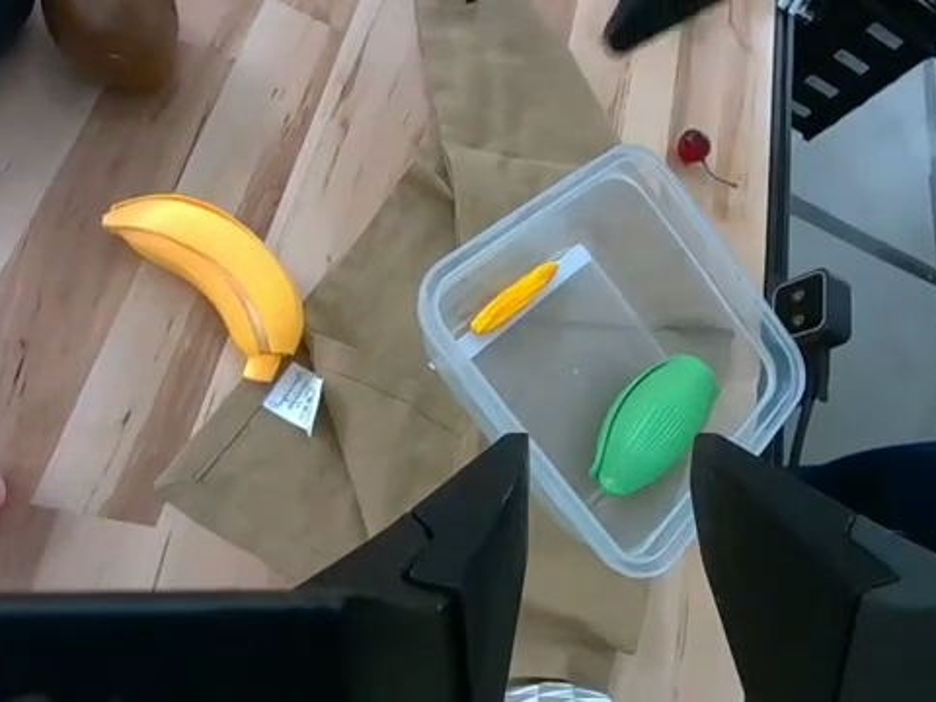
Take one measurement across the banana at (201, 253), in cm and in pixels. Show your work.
True size: about 9.0 cm
Endpoints: (147, 195), (292, 351)
Size in the image = sqrt((292 - 147)^2 + (351 - 195)^2) = 213 px
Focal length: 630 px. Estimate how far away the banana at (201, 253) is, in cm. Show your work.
Distance = focal length * true size / size in the image = 630 * 9.0 / 213 = 26.6 cm
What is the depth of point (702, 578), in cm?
37.3
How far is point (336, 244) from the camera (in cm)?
32.6
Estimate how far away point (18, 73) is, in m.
0.282
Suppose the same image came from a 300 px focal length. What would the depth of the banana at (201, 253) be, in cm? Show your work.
Distance = focal length * true size / size in the image = 300 * 9.0 / 213 = 12.7 cm
